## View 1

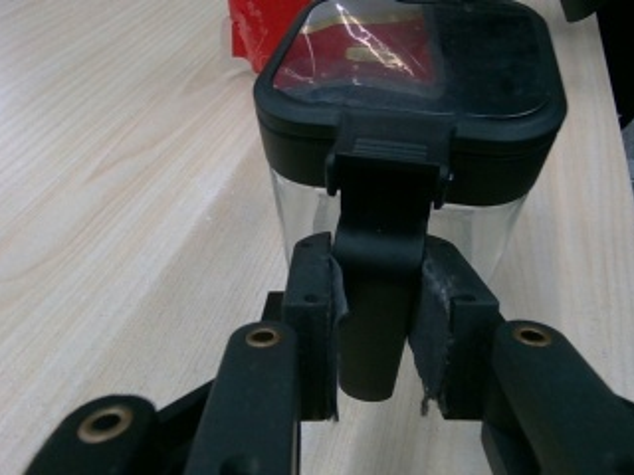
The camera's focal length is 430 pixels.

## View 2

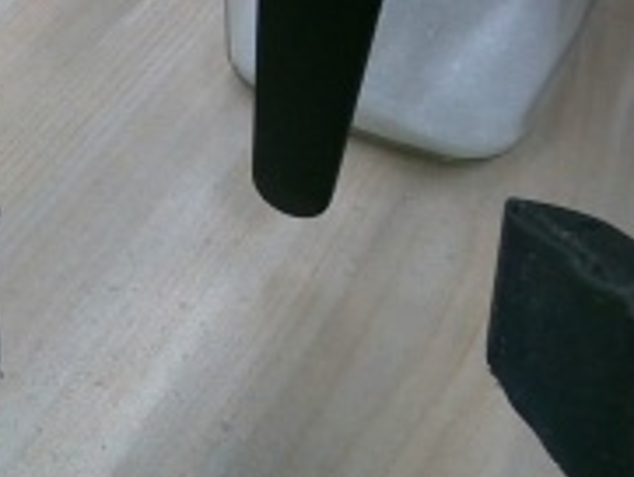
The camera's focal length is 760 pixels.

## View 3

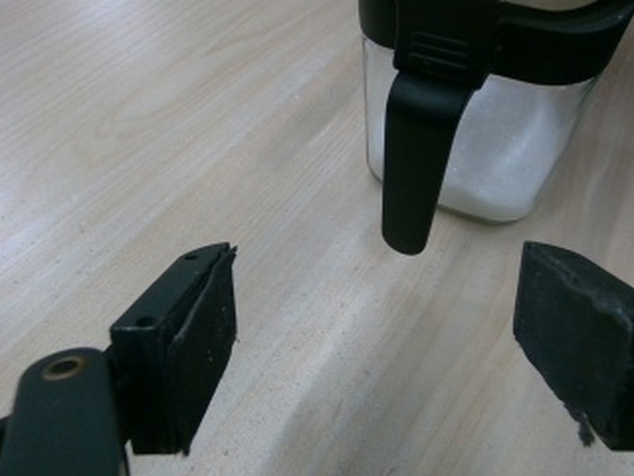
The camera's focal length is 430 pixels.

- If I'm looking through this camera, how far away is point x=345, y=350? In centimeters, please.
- 14.6 centimeters
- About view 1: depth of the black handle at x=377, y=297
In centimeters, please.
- 8.6 centimeters
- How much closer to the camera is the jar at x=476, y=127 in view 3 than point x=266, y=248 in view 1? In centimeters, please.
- 5.0 centimeters
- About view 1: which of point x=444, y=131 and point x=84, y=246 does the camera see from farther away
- point x=84, y=246
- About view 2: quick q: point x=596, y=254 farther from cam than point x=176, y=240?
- no
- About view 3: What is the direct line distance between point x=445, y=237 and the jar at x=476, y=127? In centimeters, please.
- 4.6 centimeters
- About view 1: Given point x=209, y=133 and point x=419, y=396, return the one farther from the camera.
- point x=209, y=133
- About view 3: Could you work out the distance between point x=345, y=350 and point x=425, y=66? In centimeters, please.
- 9.2 centimeters
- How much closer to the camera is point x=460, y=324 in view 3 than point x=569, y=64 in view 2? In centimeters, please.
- 5.0 centimeters
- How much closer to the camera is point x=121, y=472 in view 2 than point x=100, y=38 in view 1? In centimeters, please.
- 20.3 centimeters
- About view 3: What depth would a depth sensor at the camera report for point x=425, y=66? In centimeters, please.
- 10.5 centimeters
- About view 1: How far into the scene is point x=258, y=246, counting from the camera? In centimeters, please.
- 18.9 centimeters
